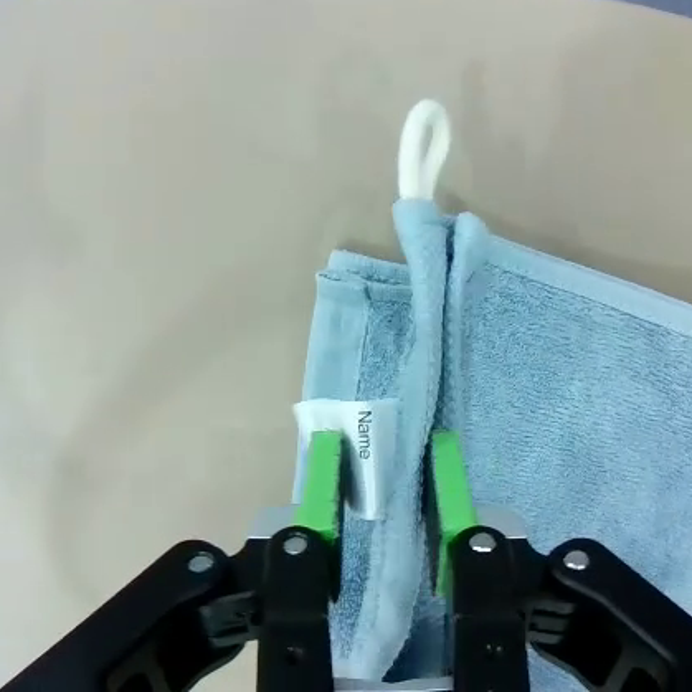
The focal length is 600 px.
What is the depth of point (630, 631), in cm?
7.9
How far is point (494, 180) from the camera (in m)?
0.197
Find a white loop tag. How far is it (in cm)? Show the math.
Location: (426, 121)
Edge pixels: (401, 146), (446, 153)
Apparent span = √((446 - 401)² + (153 - 146)²) = 46 px
Physical span ≈ 1.5 cm
Depth = focal length · physical span / apparent span = 600 · 1.5 / 46 = 19.6 cm
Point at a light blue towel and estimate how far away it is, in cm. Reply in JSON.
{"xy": [625, 415], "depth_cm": 18.4}
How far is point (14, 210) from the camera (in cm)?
25.5
